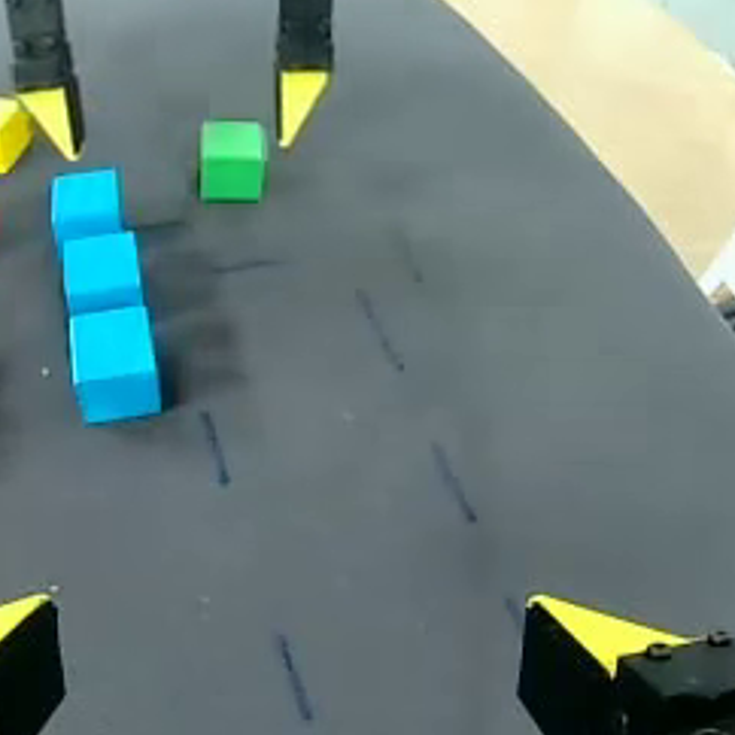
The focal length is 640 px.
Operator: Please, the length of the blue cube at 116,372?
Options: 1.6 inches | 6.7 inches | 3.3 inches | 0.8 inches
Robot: 1.6 inches
